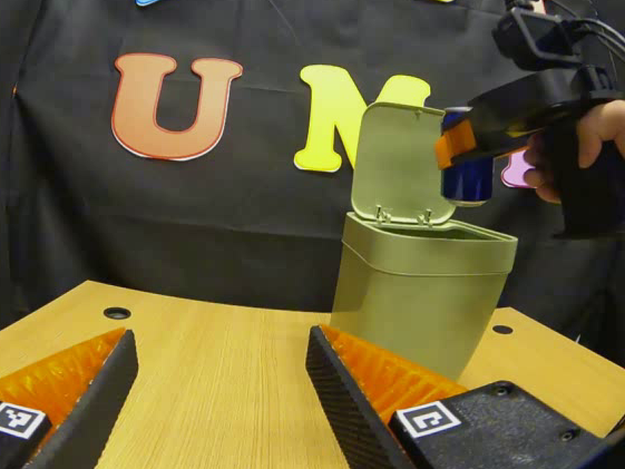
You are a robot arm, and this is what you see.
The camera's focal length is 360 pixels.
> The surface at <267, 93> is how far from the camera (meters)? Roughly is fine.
It's 0.79 meters away.
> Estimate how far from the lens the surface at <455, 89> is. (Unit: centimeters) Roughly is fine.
92 centimeters from the camera.
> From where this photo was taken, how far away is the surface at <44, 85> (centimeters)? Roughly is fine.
Its depth is about 63 centimeters.
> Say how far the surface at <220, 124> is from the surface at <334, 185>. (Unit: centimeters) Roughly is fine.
It's about 32 centimeters.
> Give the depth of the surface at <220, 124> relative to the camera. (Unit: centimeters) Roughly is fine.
77 centimeters from the camera.
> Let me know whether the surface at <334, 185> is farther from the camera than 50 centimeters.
yes
